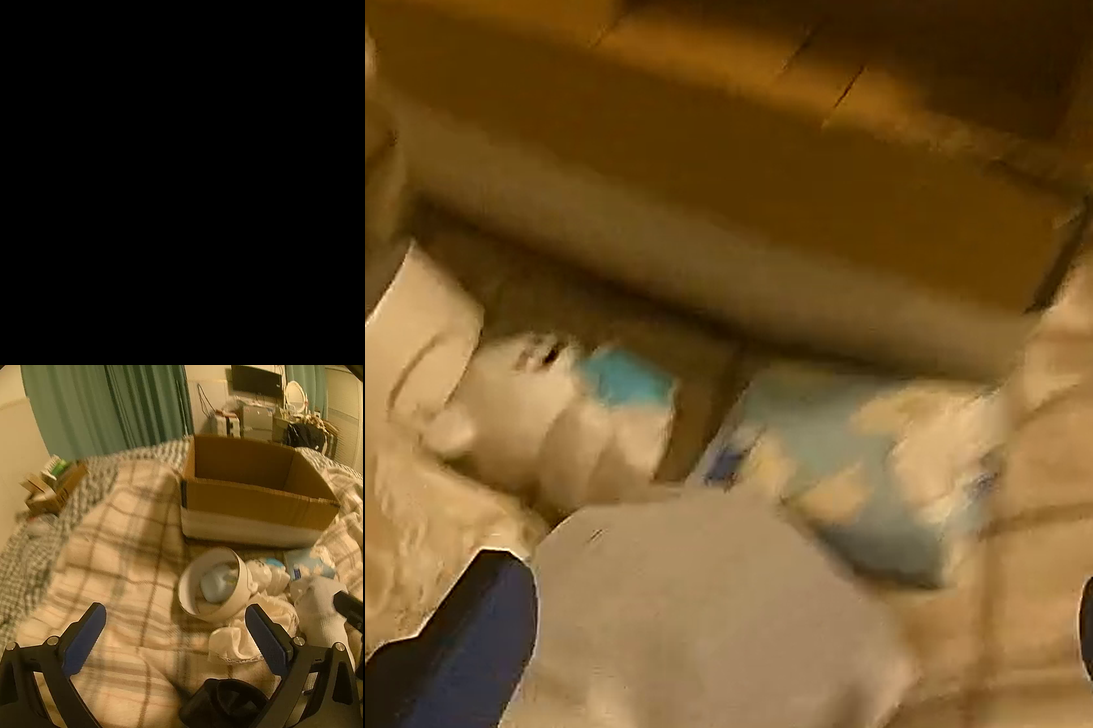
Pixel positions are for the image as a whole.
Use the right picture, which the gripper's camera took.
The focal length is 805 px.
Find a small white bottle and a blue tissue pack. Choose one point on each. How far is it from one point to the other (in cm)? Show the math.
Small white bottle: at (565, 412), depth ≈ 20.1 cm
Blue tissue pack: at (878, 477), depth ≈ 19.2 cm
Difference across the image ≈ 8.1 cm
Depth difference = 20.1 − 19.2 = 0.9 cm
Straight-line distance = √(difference across the image² + depth difference²) = √(8.1² + 0.9²) = 8.1 cm
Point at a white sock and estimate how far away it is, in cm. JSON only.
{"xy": [670, 699], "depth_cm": 12.5}
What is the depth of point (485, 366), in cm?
20.2
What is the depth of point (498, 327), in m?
0.266
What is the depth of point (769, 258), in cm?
21.5
